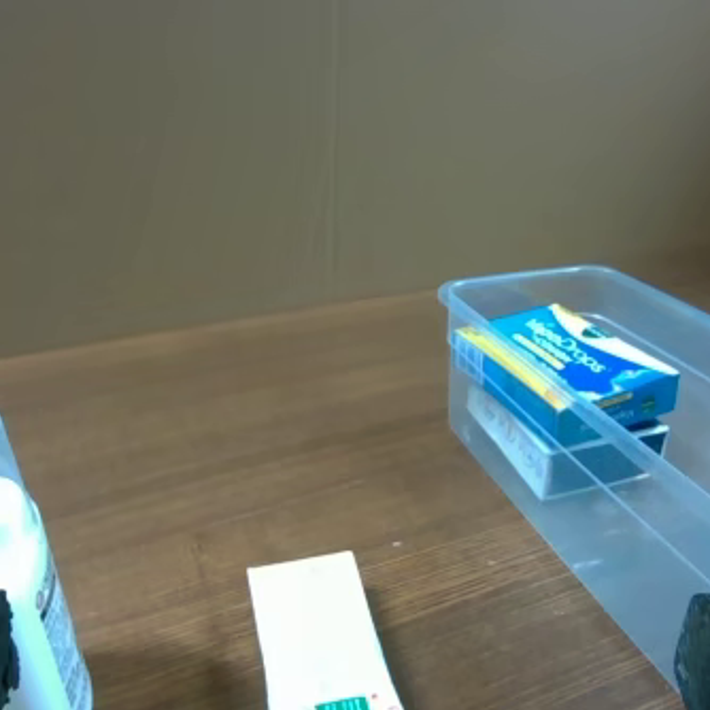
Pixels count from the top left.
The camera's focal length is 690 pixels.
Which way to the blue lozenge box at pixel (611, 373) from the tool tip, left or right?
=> right
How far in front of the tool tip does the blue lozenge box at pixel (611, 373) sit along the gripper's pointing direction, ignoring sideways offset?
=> about 27.2 cm
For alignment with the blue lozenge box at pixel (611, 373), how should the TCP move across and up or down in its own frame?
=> right 14.2 cm; down 8.8 cm
